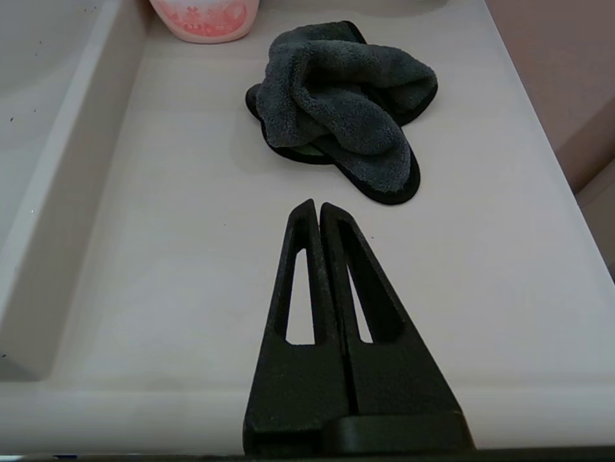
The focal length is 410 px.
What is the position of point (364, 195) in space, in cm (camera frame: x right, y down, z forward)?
(4.6, -2.9, 33.6)

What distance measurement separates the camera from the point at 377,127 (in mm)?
313

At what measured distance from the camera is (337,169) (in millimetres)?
358

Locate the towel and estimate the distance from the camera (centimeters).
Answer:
(342,106), 30.8 centimeters

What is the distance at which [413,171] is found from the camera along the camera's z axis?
34.1cm

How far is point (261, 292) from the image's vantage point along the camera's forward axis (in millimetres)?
285

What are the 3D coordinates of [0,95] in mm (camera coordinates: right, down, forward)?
(-299, -132, 386)

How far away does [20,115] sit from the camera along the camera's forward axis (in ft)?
1.27

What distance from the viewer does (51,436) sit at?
0.778ft

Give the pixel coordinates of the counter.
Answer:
(187, 269)

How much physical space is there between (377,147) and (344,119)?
3.3cm

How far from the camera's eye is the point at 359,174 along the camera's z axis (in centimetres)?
32.9

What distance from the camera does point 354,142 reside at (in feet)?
1.04
